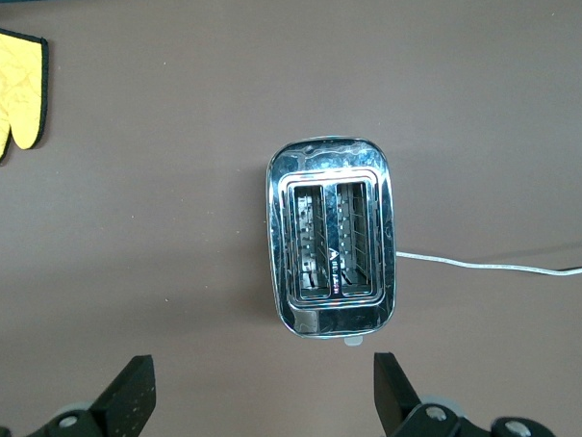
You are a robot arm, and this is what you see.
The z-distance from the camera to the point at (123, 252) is 636 millimetres.
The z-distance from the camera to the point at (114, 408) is 114 millimetres.
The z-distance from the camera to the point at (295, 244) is 458 millimetres.
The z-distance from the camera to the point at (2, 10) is 612 millimetres.
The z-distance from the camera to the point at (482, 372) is 648 millimetres.
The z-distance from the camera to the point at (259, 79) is 619 millimetres.
